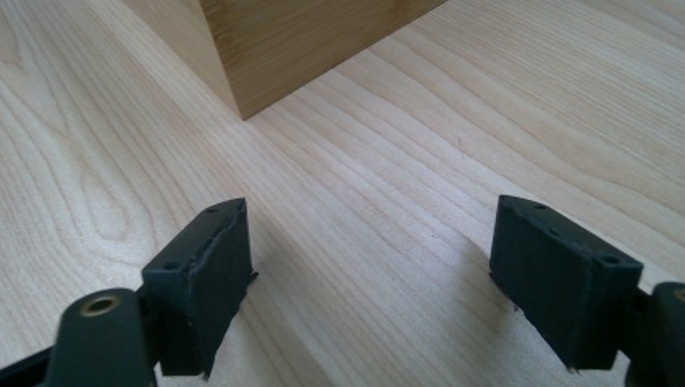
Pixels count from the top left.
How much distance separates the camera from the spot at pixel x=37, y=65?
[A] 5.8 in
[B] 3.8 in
[A]
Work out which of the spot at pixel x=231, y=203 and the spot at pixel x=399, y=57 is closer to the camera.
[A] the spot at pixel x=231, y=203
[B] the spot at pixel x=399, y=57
[A]
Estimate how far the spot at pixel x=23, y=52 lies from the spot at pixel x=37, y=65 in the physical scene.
0.5 in
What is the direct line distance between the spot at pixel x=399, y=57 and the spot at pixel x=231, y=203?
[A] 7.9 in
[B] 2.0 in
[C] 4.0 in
[C]
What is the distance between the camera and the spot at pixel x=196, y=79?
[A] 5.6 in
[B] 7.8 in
[A]
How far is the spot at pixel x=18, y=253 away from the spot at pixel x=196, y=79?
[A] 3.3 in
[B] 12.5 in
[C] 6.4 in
[A]
